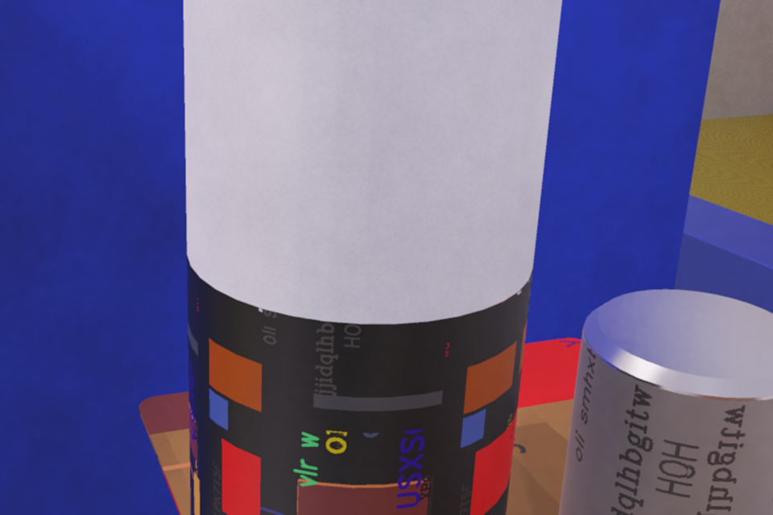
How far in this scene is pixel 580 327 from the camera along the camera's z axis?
2.970ft

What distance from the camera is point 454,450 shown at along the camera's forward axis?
26.9 cm

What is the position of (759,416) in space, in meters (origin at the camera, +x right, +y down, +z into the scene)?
(0.110, 0.047, 0.333)

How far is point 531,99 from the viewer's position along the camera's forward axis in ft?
0.817

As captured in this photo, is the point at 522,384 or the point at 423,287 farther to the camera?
the point at 522,384

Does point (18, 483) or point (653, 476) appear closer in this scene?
point (653, 476)

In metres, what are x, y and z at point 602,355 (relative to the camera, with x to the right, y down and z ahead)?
(0.067, 0.030, 0.350)

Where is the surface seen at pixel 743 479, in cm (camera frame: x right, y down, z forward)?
(10.8, 6.7, 34.1)

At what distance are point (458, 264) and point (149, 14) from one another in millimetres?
400

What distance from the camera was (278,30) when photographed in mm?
229

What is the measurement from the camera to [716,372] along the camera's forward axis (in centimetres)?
33.5

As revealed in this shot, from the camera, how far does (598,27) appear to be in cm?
80.3

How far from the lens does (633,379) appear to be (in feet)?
1.113

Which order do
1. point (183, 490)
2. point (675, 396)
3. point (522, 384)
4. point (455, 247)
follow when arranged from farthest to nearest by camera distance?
1. point (522, 384)
2. point (183, 490)
3. point (675, 396)
4. point (455, 247)

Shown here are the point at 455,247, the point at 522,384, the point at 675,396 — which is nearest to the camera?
the point at 455,247

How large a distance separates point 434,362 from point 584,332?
4.75 inches

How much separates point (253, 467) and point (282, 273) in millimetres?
53

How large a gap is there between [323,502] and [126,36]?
0.393 m

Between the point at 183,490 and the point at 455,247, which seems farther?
the point at 183,490

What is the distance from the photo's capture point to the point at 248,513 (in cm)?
27.6

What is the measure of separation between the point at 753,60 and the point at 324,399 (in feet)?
14.955

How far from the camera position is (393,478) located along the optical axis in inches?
10.42

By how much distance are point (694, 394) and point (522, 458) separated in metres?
0.171
